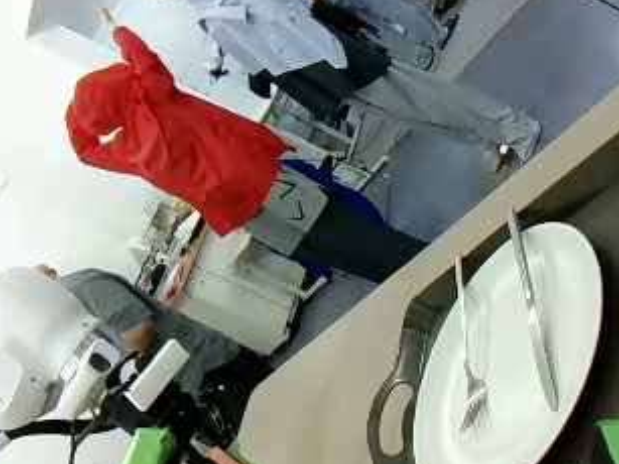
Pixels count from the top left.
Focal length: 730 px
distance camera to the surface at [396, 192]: 402.5 cm
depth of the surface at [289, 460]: 104.9 cm
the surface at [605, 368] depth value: 49.0 cm
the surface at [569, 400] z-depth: 48.7 cm
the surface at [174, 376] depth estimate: 71.7 cm
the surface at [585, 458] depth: 46.6 cm
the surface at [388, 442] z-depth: 77.1 cm
